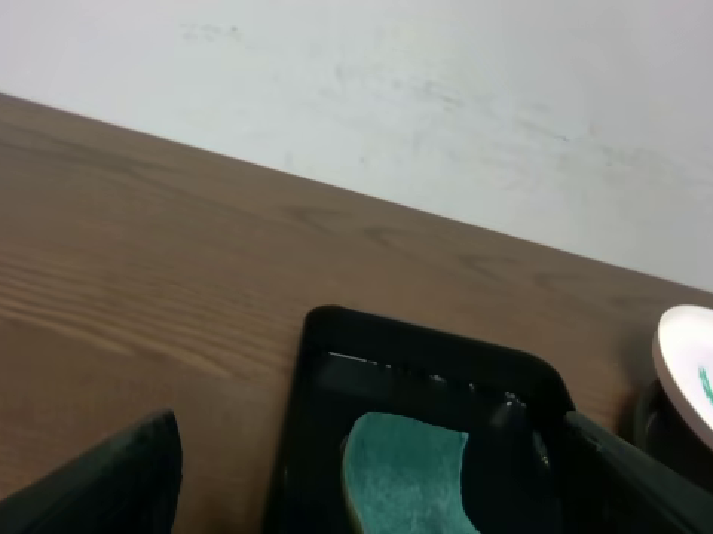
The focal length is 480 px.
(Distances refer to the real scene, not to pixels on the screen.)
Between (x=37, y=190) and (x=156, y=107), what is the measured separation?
0.185 metres

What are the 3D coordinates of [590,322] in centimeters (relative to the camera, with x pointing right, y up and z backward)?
(24.9, -5.9, -50.5)

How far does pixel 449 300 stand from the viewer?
1.526 feet

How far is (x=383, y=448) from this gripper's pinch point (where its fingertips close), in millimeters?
181

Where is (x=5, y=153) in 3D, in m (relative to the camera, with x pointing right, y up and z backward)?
(-0.336, 0.109, -0.466)

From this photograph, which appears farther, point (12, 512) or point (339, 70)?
point (339, 70)

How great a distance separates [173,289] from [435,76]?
14.43 inches

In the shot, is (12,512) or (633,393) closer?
(12,512)

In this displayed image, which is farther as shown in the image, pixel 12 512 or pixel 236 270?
pixel 236 270

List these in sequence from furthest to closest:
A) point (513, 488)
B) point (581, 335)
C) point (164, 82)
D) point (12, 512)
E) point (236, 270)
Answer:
point (164, 82)
point (581, 335)
point (236, 270)
point (513, 488)
point (12, 512)

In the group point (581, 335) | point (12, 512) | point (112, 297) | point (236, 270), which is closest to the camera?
point (12, 512)

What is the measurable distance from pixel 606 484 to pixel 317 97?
537mm

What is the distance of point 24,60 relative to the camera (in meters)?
0.539

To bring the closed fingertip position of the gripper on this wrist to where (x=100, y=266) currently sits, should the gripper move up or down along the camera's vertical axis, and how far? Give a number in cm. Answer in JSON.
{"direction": "up", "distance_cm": 3.4}

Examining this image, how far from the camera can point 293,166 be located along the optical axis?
1.960 feet

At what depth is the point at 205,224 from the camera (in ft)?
1.503

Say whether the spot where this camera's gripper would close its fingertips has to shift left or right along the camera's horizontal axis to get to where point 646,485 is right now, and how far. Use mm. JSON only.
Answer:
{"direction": "right", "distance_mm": 39}

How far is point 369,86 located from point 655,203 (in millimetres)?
397

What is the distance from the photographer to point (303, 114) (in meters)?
0.563

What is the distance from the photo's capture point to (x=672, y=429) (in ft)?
1.240

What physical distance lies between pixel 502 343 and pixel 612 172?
309mm

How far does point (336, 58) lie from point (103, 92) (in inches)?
10.66

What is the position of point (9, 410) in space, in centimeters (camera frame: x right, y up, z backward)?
(-18.3, -7.6, -25.6)

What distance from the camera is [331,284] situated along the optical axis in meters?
0.433

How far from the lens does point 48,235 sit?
38.3 cm

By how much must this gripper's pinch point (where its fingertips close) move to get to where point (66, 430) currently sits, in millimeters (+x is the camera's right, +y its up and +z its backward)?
(-154, -52, -160)

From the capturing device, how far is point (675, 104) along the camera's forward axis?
0.546 meters
